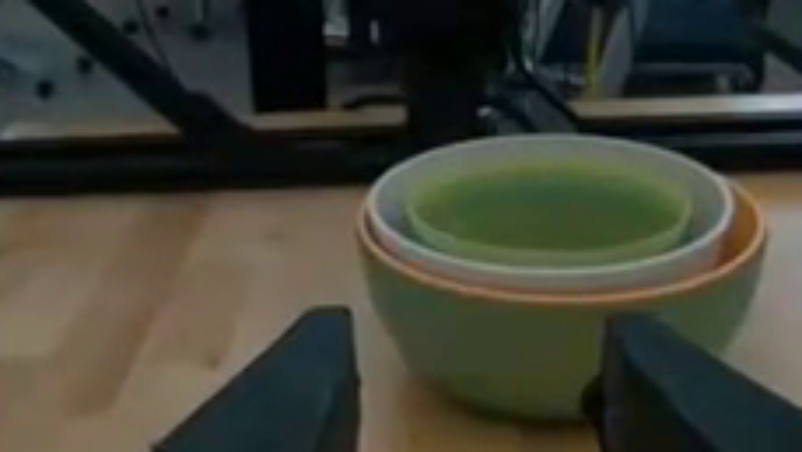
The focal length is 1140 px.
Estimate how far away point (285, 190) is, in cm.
73.8
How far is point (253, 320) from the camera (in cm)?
56.0
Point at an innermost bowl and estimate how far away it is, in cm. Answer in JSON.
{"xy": [555, 208], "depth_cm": 54.9}
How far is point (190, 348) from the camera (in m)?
0.535
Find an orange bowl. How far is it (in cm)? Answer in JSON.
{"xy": [737, 261], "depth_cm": 44.6}
